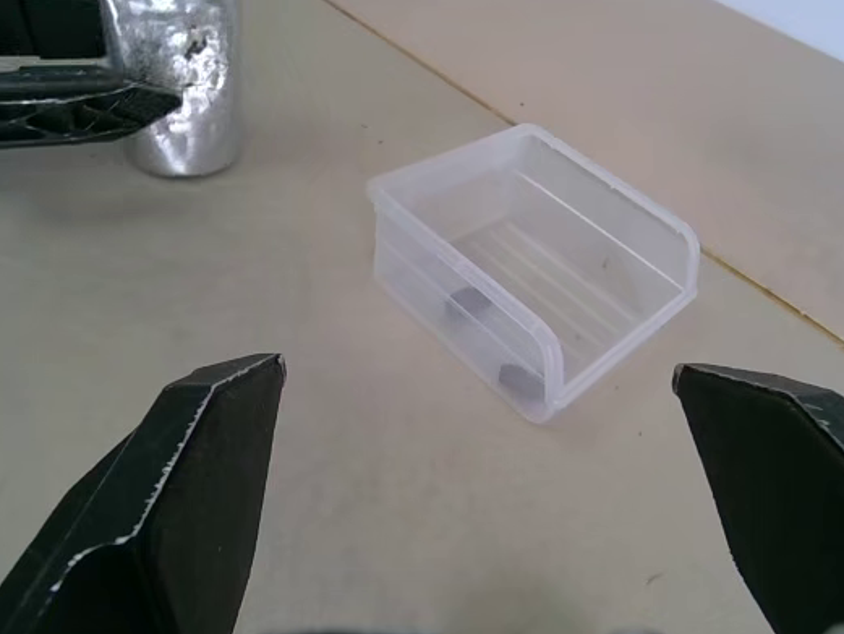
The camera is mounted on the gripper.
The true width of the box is eleven centimetres.
